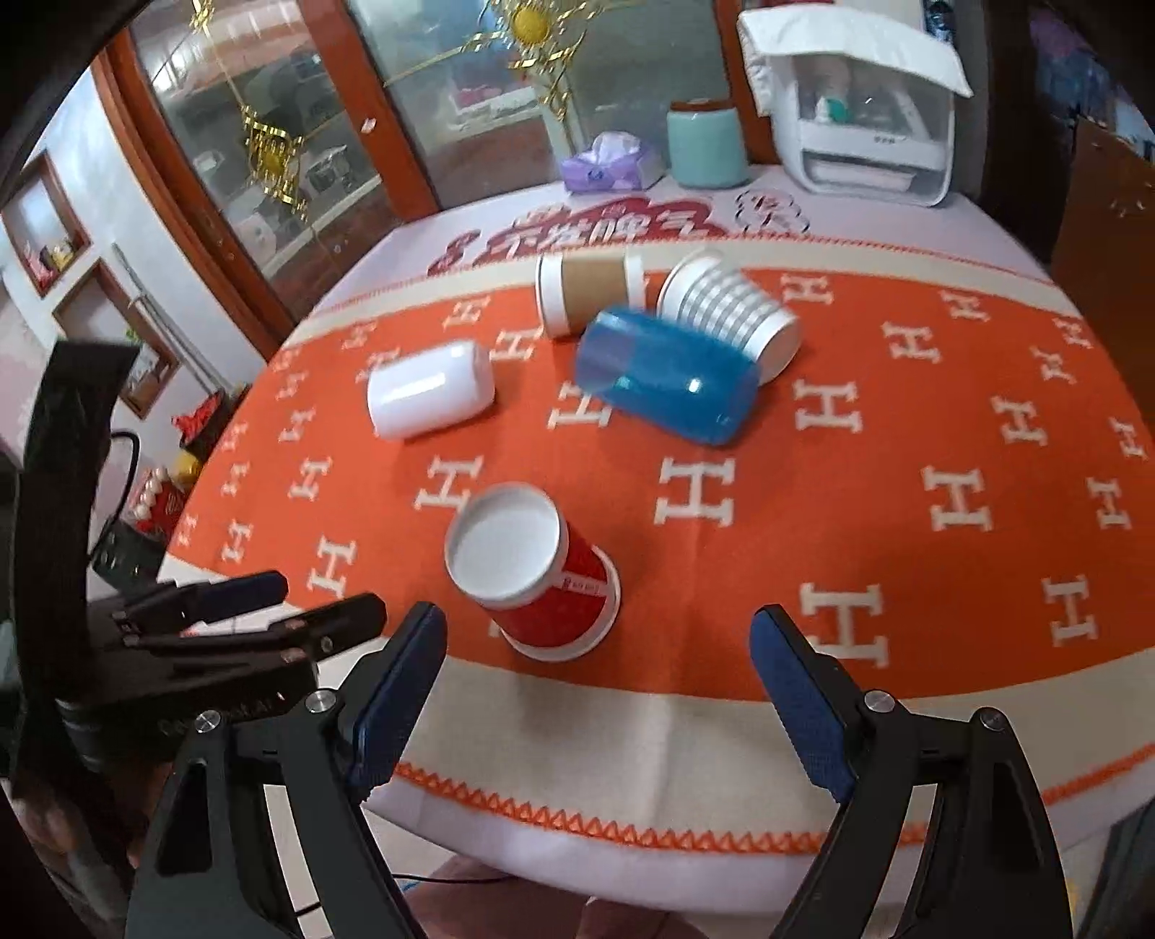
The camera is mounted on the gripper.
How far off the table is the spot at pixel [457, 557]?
74 mm
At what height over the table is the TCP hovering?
103 mm
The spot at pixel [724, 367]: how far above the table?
52 mm
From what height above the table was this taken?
229 mm
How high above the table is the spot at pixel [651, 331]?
59 mm
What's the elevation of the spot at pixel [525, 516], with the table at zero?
77 mm
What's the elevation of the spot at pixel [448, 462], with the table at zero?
0 mm
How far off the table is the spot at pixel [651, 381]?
47 mm
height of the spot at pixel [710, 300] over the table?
57 mm
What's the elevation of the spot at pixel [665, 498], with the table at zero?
0 mm
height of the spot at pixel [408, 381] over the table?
53 mm
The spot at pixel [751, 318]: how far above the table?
54 mm
